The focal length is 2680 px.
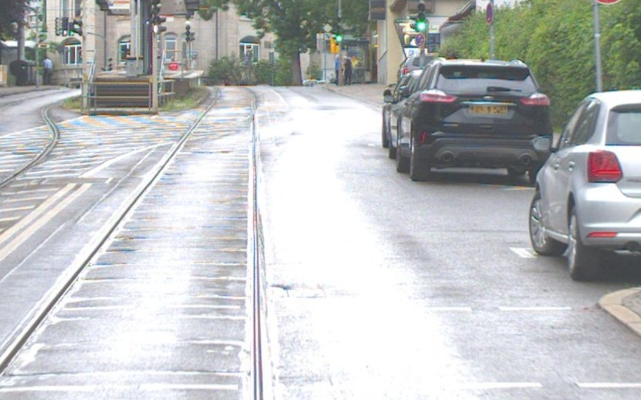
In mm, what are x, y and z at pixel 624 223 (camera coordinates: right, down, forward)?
(2271, 171, 20041)

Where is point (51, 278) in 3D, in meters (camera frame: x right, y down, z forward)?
(-2.20, 0.64, 21.86)

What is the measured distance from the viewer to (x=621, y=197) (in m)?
20.1

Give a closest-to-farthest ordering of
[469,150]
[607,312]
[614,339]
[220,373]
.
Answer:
[220,373] < [614,339] < [607,312] < [469,150]

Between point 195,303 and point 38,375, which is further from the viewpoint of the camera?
point 195,303

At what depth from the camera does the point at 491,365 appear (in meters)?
15.6

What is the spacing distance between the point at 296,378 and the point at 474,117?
69.4 ft

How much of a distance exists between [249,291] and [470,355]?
178 inches

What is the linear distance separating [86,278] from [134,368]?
638 centimetres

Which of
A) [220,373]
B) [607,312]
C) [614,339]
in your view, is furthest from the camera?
[607,312]

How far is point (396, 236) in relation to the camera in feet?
89.3

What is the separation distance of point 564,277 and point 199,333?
517 centimetres

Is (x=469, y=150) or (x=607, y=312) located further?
(x=469, y=150)

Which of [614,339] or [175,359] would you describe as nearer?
[175,359]

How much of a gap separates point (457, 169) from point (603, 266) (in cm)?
1588

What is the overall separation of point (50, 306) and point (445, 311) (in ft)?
9.91

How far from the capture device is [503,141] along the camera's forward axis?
36.1m

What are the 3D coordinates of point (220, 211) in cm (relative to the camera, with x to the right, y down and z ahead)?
(-117, 13, 3116)

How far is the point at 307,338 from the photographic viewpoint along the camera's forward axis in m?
17.0

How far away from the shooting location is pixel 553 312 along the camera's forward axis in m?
18.8

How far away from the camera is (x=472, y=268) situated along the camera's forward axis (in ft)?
74.5

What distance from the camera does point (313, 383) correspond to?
578 inches

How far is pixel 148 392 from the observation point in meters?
14.1
